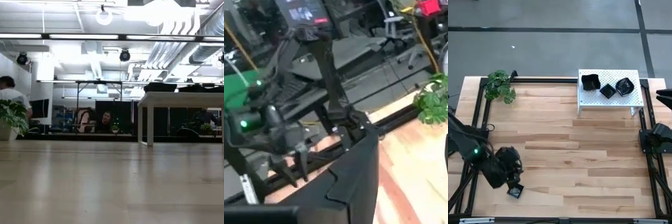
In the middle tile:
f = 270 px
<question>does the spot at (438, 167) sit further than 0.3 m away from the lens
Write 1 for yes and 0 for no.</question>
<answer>1</answer>
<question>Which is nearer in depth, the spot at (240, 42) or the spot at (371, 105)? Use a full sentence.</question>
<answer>Of the spot at (240, 42) and the spot at (371, 105), the one in front from the camera's view is the spot at (371, 105).</answer>
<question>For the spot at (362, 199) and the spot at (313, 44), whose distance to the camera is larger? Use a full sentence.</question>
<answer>In terms of distance to the camera, between the spot at (362, 199) and the spot at (313, 44) the larger belongs to the spot at (313, 44).</answer>
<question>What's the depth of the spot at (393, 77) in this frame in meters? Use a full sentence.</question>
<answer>The spot at (393, 77) lies at roughly 3.47 m from the camera.</answer>
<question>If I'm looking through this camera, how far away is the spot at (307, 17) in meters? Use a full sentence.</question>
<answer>The estimated depth of the spot at (307, 17) from the camera is 1.51 m.</answer>
